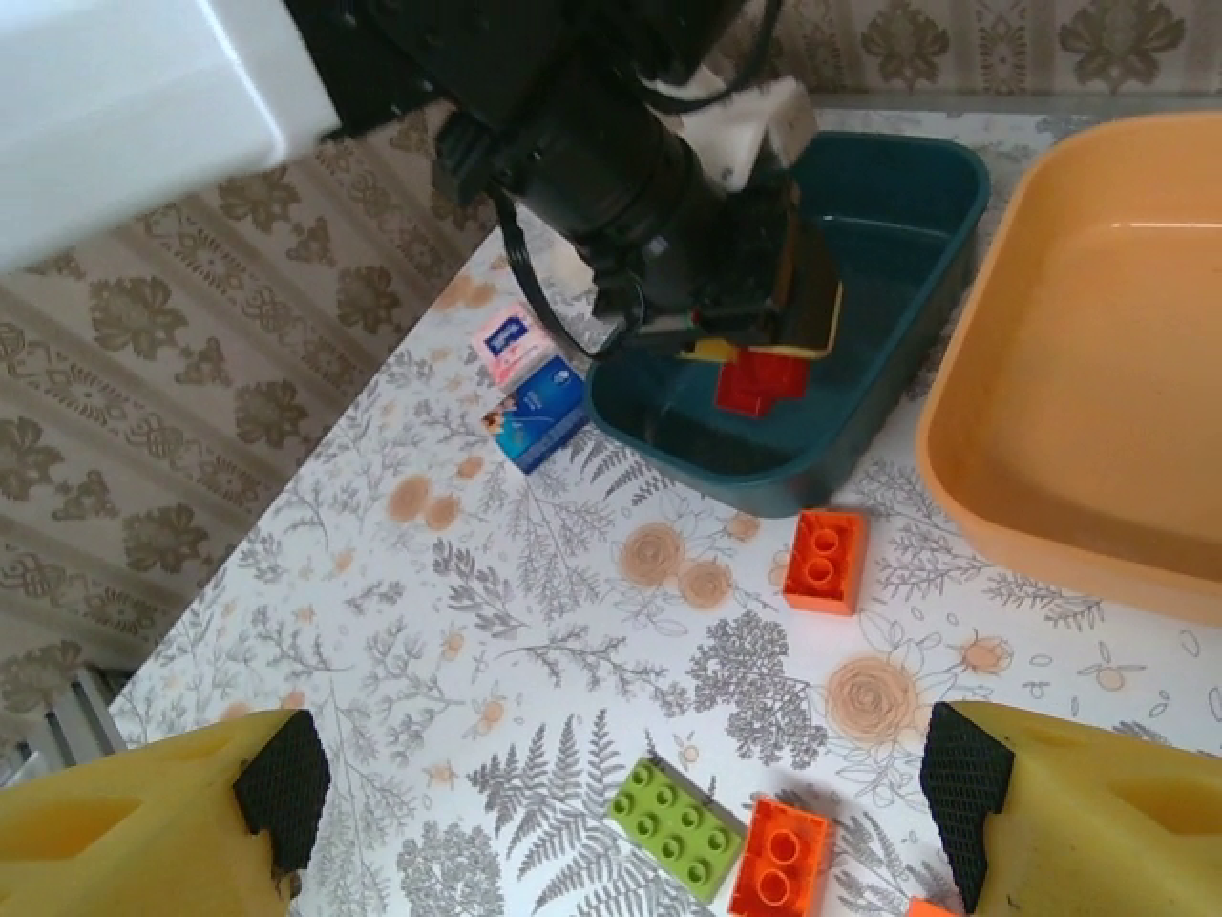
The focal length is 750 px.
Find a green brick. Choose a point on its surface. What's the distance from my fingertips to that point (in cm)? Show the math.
Where the fingertips would meet: at (626, 742), depth ≈ 9.3 cm
Green brick: at (669, 822), depth ≈ 34.8 cm
Forward = object depth − fingertip depth = 34.8 − 9.3 = 25.5 cm
Right of the fingertips ≈ 2.3 cm
Down from the fingertips ≈ 13.5 cm
Straight-line distance = √(forward² + right² + down²) = √(25.5² + 2.3² + 13.5²) = 28.9 cm
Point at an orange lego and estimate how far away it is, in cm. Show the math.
Location: (787, 854)
Edge pixels: (742, 854), (824, 875)
Size in pixels = √((824 − 742)² + (875 − 854)²) = 85 px
True size ≈ 3.4 cm
Distance = focal length × true size / size in pixels = 750 × 3.4 / 85 = 30.0 cm
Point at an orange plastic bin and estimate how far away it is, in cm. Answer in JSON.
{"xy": [1072, 438], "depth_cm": 36.3}
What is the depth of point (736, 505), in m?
0.408
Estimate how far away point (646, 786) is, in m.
0.360
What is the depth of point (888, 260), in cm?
47.2
